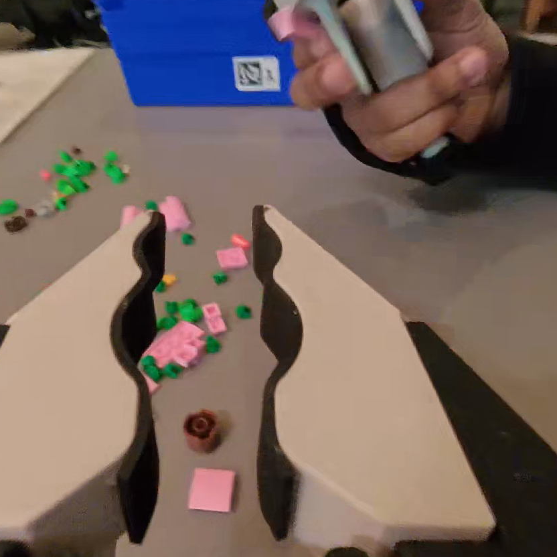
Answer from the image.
camera depth of the spot at pixel (x=199, y=212) (metres) = 0.380
the spot at pixel (x=71, y=335) z-depth (metres) = 0.089
the spot at pixel (x=90, y=39) ↔ the spot at pixel (x=71, y=335) distance (metres) = 3.173
sensor-to-spot at pixel (x=56, y=523) distance (metres) = 0.062
distance to the spot at pixel (x=535, y=112) minus distance to the spot at pixel (x=485, y=29) (metres) = 0.057
camera distance difference the spot at pixel (x=90, y=39) vs the spot at pixel (x=495, y=173) (metres) = 2.406
d(the spot at pixel (x=56, y=523), the spot at pixel (x=535, y=112)) (metres) = 0.361
